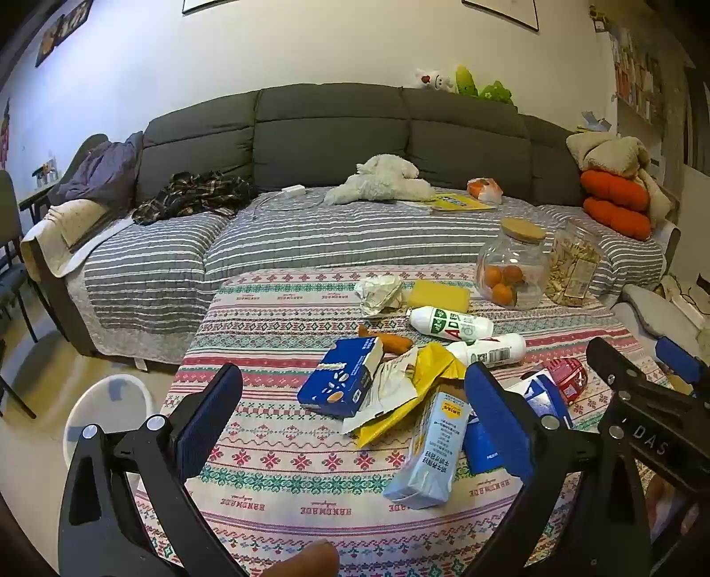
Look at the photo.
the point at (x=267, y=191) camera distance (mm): 901
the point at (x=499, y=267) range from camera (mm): 395
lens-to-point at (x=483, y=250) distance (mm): 422
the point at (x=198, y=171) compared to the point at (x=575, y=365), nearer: point at (x=575, y=365)
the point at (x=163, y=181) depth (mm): 804
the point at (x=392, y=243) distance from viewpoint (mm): 517
